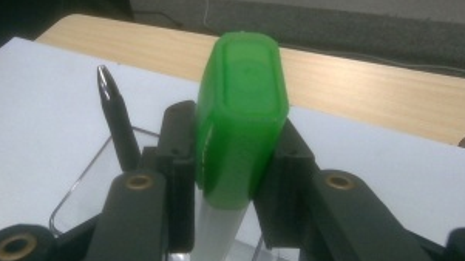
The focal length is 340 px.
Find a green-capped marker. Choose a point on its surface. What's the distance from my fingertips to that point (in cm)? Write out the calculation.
Where the fingertips would meet: pixel (217, 131), depth ≈ 11.2 cm
Green-capped marker: pixel (243, 108), depth ≈ 7.1 cm
Ahead = object depth - fingertip depth = 7.1 - 11.2 = -4.1 cm
Right of the fingertips ≈ 0.2 cm
Down from the fingertips ≈ -0.8 cm
Straight-line distance = √(ahead² + right² + down²) = √((-4.1)² + 0.2² + (-0.8)²) = 4.2 cm
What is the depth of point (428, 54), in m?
1.24
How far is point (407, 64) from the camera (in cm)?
122.9
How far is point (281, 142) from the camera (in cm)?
8.3
